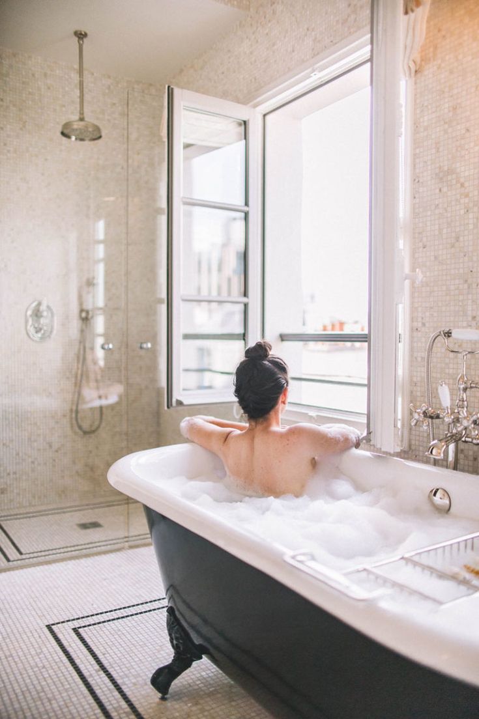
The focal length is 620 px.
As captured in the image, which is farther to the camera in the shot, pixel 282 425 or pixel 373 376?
pixel 282 425

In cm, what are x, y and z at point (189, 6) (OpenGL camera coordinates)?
(-26, 188, -329)

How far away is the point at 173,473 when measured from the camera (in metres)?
2.36

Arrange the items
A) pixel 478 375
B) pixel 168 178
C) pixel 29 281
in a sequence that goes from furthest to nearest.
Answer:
pixel 29 281 → pixel 168 178 → pixel 478 375

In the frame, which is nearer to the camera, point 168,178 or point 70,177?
point 168,178

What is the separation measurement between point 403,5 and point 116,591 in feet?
8.21

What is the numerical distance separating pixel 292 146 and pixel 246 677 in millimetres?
2885

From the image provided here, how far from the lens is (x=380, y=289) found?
2195 mm

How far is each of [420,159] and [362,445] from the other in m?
1.20

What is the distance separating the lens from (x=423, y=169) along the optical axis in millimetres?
2314

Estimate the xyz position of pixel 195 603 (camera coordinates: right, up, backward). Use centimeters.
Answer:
(-12, -70, -176)

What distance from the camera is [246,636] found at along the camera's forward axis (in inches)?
59.1

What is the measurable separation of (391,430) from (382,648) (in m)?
1.22

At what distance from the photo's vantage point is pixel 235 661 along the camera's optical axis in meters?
1.60

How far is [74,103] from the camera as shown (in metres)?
3.87

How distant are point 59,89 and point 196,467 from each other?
269cm

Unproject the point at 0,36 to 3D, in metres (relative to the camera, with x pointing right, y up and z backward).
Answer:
(-1.36, 1.84, -3.51)

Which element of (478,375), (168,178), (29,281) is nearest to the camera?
(478,375)

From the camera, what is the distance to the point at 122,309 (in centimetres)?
381

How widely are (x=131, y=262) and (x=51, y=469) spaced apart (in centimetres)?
136

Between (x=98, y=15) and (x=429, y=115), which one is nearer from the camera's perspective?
(x=429, y=115)

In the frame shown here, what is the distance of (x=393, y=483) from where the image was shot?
211 cm

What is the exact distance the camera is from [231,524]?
1465mm
